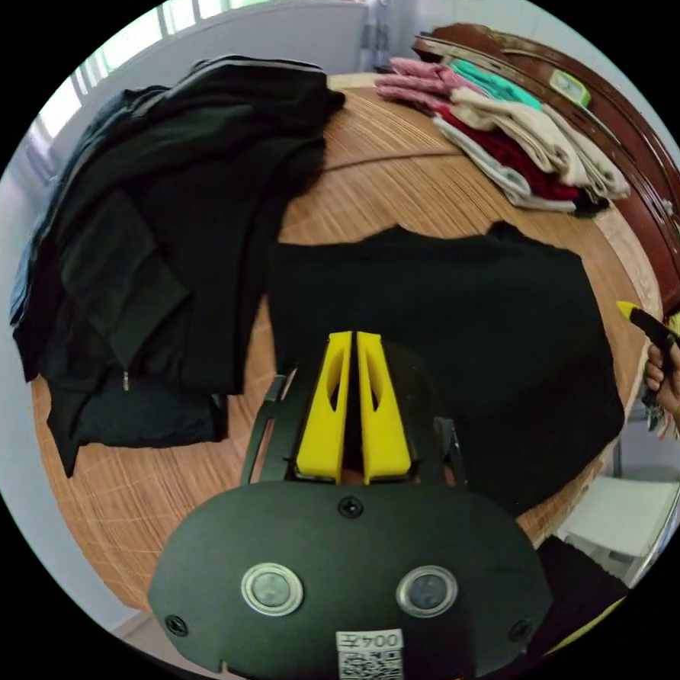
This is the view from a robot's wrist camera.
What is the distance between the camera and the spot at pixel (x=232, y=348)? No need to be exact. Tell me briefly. I'd say 19 centimetres.
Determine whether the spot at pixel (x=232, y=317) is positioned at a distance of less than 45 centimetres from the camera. yep
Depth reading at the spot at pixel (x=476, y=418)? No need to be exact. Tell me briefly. 16 centimetres.
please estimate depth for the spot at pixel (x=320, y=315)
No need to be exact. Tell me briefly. Roughly 19 centimetres from the viewpoint.
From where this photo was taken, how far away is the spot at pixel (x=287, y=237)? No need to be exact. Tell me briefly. About 24 centimetres.
